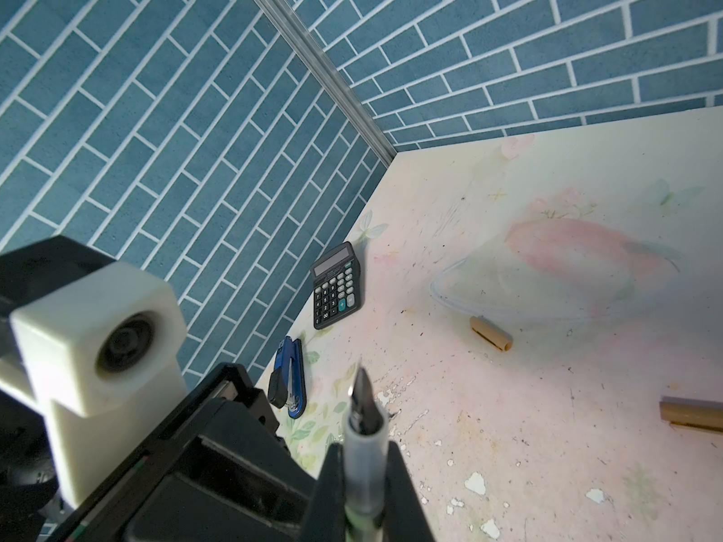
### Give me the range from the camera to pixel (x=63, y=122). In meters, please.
Depth: 0.471 meters.

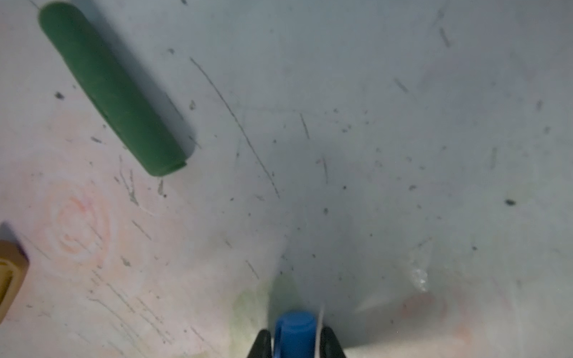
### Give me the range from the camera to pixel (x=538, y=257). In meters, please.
Depth: 0.070 meters.

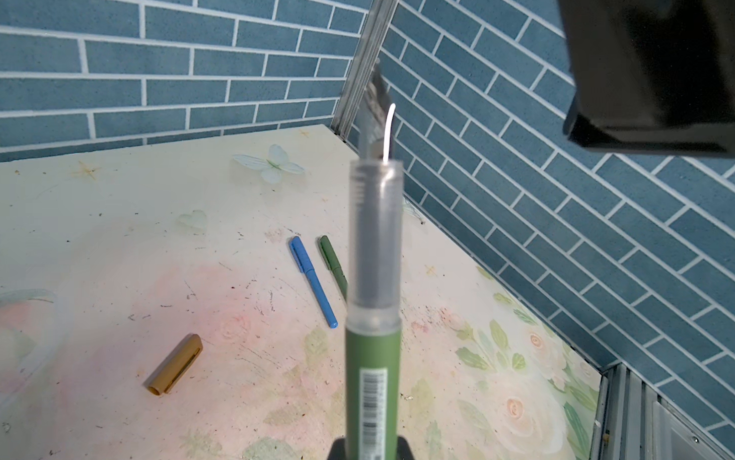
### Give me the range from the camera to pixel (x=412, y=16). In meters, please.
Depth: 0.660 meters.

